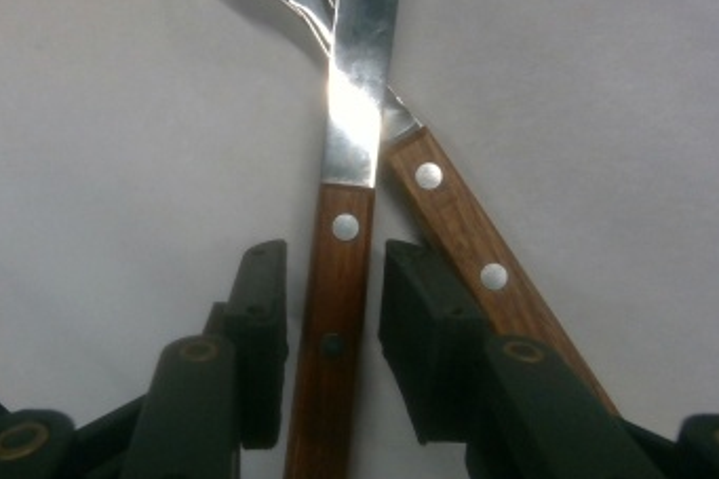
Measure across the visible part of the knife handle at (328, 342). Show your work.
Physical size ≈ 1.3 cm
Edges: (303, 340), (357, 346)
Size in the image = √((357 - 303)² + (346 - 340)²) = 54 px
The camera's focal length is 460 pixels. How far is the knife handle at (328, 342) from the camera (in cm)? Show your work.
Depth = focal length × physical size / size in the image = 460 × 1.3 / 54 = 11.1 cm
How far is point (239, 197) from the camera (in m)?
0.118
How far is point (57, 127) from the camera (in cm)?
12.2
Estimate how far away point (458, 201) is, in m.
0.104
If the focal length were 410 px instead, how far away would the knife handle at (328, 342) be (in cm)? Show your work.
Depth = focal length × physical size / size in the image = 410 × 1.3 / 54 = 9.9 cm
